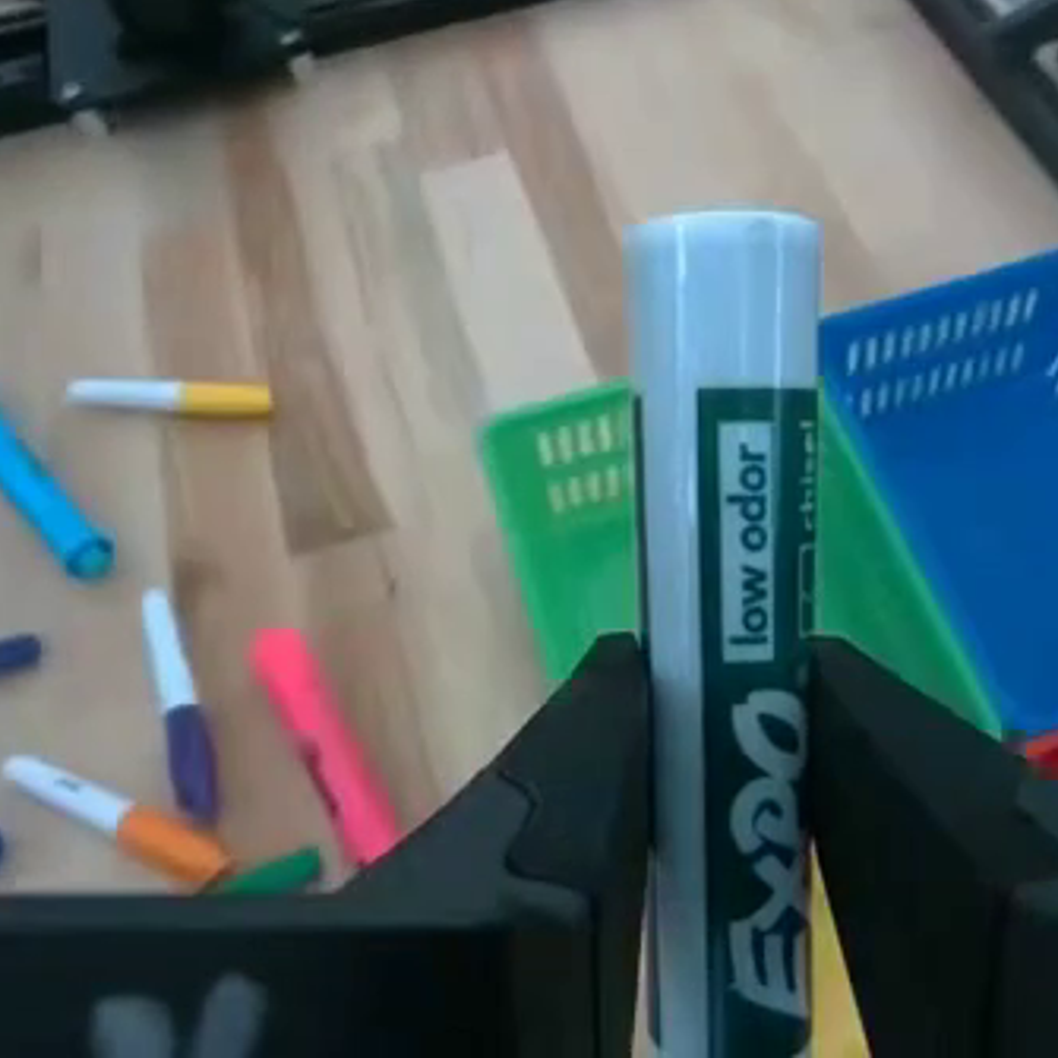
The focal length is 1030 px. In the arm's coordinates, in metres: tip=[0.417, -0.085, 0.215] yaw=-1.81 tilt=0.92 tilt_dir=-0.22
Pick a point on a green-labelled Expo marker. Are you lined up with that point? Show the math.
Green-labelled Expo marker: pixel (724, 491)
Going straight down, the gripper lands at: (722, 667)
Gap right in the image ≈ -0.001 m
Gap up in the image ≈ 0.006 m
Image right, in the arm's axes = (cos(yaw), sin(yaw)) = (cos(-1.81), sin(-1.81)) = (-0.237, -0.972)
Image up, in the arm's axes = (-sin(yaw), cos(yaw)) = (0.972, -0.237)
Move = gap right · image right + gap up · image up = -0.001 · (-0.237, -0.972) + 0.006 · (0.972, -0.237) = (0.006, 0.000) m
New position = tip + move = (0.417, -0.085) + (0.006, 0.000) = (0.423, -0.085) m
Distance to move = √(0.006² + 0.000²) = 0.006 m
Lined up (within 0.02 m)? 0.006 < 0.02, so yes
